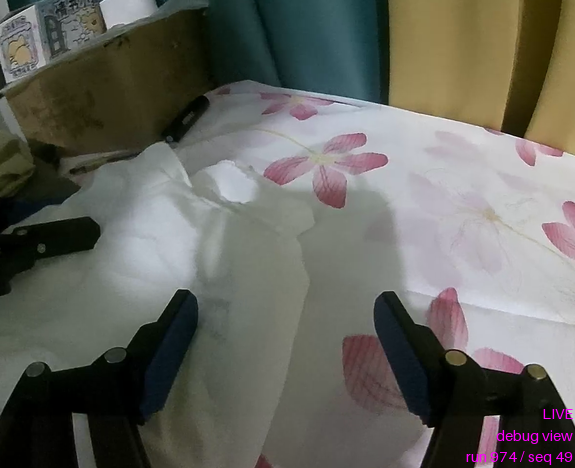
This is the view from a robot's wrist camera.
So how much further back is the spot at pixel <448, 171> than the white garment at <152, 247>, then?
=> 8.5cm
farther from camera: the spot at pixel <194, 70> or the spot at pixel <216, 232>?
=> the spot at pixel <194, 70>
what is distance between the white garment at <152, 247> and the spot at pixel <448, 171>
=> 22.8cm
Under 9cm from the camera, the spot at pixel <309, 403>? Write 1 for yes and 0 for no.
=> 0
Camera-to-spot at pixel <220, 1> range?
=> 27.1cm
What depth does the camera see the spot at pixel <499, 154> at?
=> 23.4cm
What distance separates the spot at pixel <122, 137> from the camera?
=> 28.9cm
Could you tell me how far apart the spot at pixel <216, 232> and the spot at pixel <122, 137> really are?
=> 23.5cm
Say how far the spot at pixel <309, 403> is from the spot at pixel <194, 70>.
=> 39.1cm
